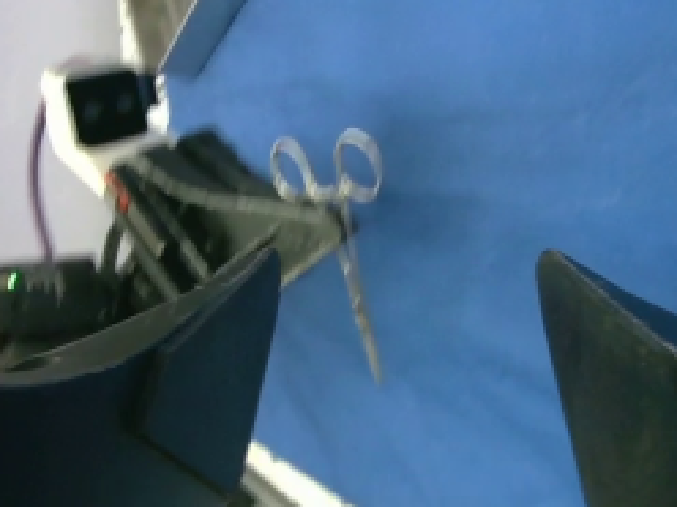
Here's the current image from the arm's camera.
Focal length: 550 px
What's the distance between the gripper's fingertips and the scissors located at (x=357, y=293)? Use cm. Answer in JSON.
{"estimate_cm": 24.4}
